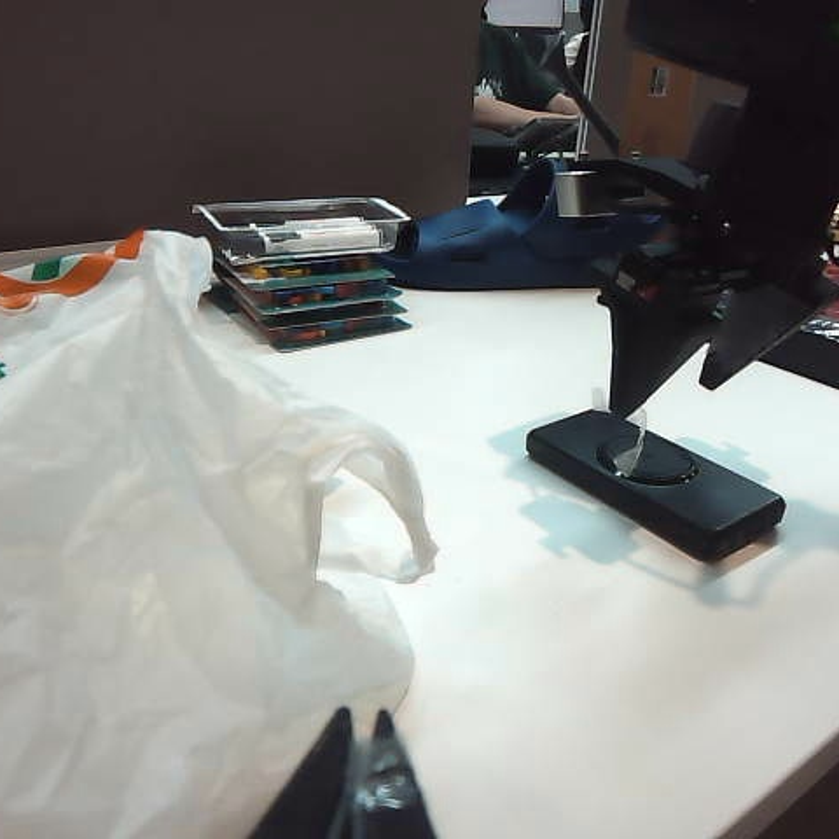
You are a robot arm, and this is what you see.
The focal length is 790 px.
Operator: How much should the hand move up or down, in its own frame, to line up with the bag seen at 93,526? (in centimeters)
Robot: 7.0 down
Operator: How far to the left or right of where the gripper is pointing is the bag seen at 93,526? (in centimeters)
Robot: 10.0 left
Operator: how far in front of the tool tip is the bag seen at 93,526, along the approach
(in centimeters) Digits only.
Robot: 13.6
